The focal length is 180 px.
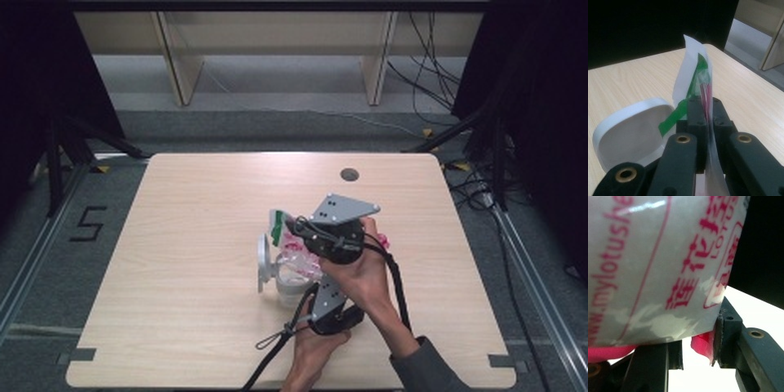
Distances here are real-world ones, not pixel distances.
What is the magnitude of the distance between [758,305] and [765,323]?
0.172 feet

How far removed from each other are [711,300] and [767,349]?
0.096ft

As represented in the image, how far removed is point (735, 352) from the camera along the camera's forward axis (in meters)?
0.076

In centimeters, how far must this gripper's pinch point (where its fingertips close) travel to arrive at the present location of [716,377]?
9.3

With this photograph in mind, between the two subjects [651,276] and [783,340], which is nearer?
[651,276]

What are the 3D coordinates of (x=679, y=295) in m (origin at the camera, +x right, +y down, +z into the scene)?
(-0.002, 0.000, 0.070)

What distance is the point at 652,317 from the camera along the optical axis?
0.070 m

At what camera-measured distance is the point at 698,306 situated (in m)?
0.082

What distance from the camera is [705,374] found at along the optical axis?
0.553 ft

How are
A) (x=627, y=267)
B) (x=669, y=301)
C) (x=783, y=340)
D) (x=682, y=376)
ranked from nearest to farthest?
1. (x=627, y=267)
2. (x=669, y=301)
3. (x=682, y=376)
4. (x=783, y=340)

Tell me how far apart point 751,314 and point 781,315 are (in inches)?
2.36

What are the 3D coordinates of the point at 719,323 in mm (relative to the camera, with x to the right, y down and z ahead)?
(14, 13, 75)

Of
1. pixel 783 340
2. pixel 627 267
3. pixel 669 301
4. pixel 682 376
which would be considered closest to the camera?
pixel 627 267

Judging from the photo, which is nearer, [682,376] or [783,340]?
[682,376]

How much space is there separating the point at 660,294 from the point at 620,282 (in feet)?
0.059

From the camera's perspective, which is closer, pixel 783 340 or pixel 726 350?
pixel 726 350

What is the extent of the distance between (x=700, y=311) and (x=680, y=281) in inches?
0.81

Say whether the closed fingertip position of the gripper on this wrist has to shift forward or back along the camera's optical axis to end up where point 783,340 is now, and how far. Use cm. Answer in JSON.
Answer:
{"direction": "forward", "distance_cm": 12.4}

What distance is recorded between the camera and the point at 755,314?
11.16 inches

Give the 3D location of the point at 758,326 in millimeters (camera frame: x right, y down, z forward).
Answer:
(103, 46, 257)

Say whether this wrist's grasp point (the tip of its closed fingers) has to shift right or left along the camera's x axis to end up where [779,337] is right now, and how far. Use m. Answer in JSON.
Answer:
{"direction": "right", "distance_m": 0.120}

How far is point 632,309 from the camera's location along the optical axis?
6.1 cm

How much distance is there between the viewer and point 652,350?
0.061 metres

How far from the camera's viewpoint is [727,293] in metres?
0.332

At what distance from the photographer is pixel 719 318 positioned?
7.6 cm

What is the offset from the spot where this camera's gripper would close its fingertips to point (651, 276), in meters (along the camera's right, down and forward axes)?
(-0.016, -0.013, -0.060)

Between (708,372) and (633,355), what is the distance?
0.433 ft
